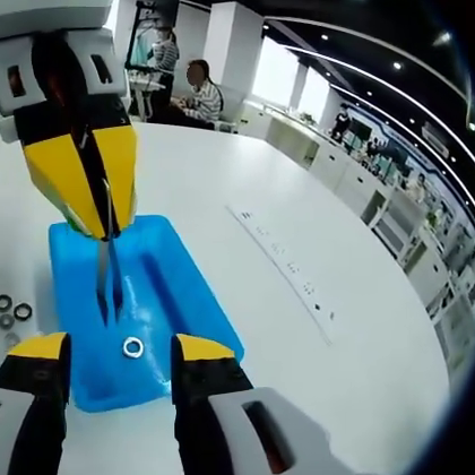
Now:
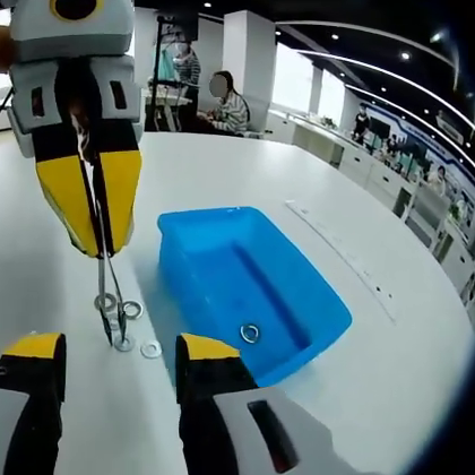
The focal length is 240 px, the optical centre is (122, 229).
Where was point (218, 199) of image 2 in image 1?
[146, 199]
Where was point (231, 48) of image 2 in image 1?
[214, 37]
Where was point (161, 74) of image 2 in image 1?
[133, 59]
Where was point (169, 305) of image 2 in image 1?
[58, 309]
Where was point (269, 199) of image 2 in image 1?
[206, 200]
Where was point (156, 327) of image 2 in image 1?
[42, 329]
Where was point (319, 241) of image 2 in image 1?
[253, 249]
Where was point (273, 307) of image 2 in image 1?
[168, 321]
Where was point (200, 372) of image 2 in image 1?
on the gripper
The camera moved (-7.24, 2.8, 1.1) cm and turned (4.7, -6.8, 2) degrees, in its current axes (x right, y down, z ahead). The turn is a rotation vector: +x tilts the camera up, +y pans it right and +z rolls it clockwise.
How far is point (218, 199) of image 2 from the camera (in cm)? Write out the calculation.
Match in image 1: (146, 199)
Lens distortion: too large to triangulate
Estimated depth ≈ 35.7 cm
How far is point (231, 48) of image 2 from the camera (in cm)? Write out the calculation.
Match in image 1: (214, 37)
Lens distortion: too large to triangulate
Estimated depth ≈ 296.3 cm
